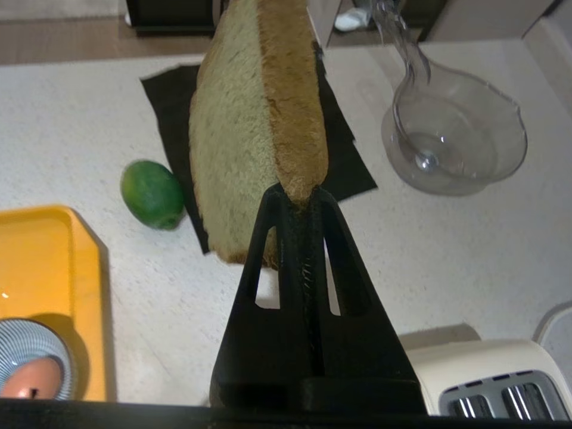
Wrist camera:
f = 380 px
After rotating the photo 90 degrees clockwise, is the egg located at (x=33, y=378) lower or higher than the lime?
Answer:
Higher
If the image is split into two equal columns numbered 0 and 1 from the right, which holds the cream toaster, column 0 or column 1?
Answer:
Column 0
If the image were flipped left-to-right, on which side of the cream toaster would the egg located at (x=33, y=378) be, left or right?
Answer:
Right
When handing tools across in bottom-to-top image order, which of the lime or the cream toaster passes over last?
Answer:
The lime
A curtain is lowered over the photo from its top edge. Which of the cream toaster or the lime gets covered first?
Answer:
The lime
